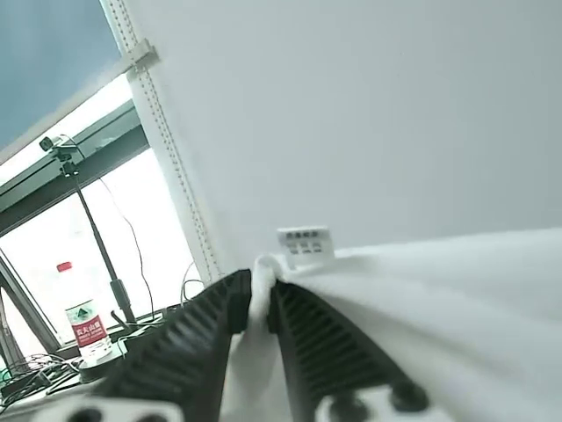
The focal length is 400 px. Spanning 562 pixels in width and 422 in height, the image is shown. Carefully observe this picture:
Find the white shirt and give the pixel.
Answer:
(439,308)

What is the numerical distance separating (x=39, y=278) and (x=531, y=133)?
1.26 meters

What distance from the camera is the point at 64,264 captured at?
0.92m

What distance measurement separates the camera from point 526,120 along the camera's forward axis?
0.44m

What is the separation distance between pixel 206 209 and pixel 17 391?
0.73 meters

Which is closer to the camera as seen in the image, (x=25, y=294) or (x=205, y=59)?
(x=205, y=59)

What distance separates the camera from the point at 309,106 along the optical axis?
0.56 meters

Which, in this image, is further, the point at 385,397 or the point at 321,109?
the point at 321,109

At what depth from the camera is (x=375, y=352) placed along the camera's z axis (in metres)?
0.09

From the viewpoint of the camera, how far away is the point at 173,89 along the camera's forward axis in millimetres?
669

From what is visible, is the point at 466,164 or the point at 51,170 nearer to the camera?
the point at 466,164

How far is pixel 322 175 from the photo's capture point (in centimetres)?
58.2

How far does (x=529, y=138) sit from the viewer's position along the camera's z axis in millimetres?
446

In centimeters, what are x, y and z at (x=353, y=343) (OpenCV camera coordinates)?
(1.8, 3.2, 9.6)

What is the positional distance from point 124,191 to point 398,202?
0.64 metres

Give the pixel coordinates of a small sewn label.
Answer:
[306, 242]

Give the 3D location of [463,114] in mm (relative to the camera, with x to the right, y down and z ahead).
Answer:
(219, -116, 474)

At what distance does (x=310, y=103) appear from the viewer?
561mm

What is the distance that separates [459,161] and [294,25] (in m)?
0.28

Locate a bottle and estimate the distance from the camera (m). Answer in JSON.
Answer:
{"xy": [82, 308], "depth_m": 0.878}
